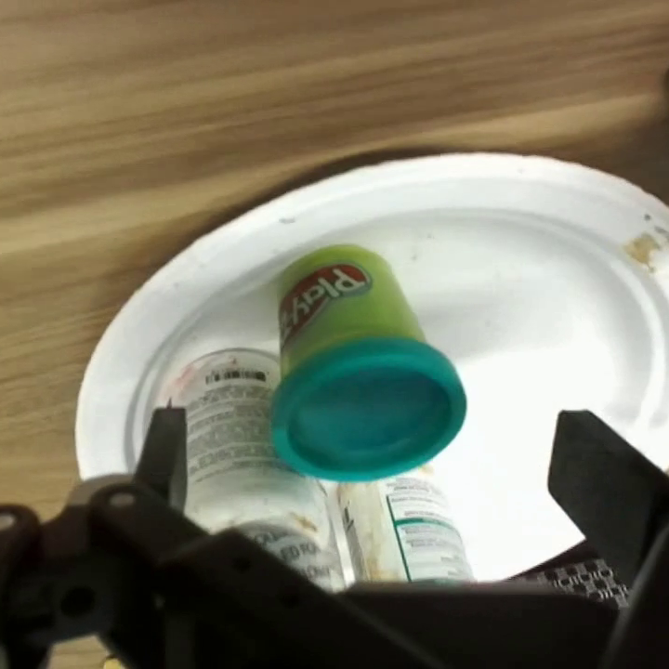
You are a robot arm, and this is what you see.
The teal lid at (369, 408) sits 177 mm from the camera.
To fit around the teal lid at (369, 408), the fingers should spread 49 mm.
